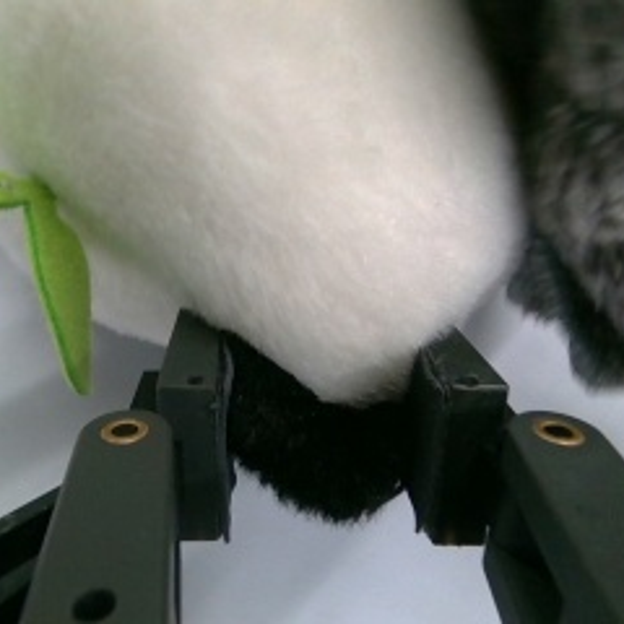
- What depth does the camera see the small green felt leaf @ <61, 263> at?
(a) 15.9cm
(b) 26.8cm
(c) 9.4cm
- c
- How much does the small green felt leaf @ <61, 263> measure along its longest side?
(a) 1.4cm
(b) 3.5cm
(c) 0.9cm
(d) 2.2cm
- b
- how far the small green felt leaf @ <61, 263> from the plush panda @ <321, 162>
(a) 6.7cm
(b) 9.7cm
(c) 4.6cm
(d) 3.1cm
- c
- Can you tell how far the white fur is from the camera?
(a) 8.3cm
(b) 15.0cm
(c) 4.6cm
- a
